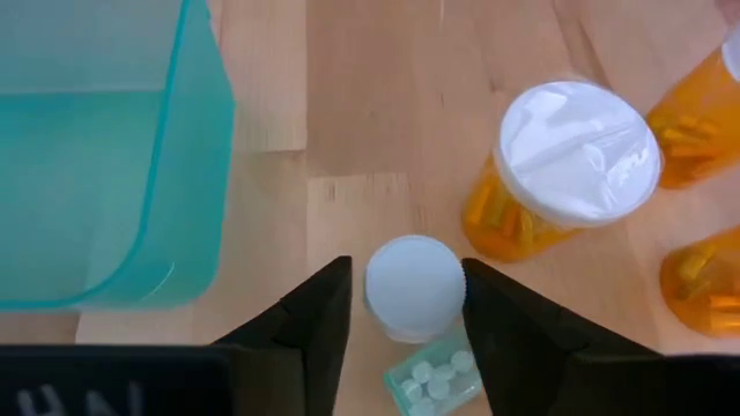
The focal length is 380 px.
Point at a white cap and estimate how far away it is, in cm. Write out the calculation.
Location: (414, 276)
Opposite edges: (385, 245), (446, 329)
Apparent span = √((446 - 385)² + (329 - 245)²) = 104 px
True span ≈ 2.6 cm
Distance = focal length · true span / apparent span = 380 · 2.6 / 104 = 9.5 cm
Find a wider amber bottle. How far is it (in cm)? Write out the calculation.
Location: (700, 270)
Opposite edges: (700, 242), (700, 331)
Apparent span = 331 - 242 = 89 px
True span ≈ 3.6 cm
Distance = focal length · true span / apparent span = 380 · 3.6 / 89 = 15.4 cm
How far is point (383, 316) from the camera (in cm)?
9.5
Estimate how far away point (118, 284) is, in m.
0.095
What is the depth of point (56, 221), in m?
0.167
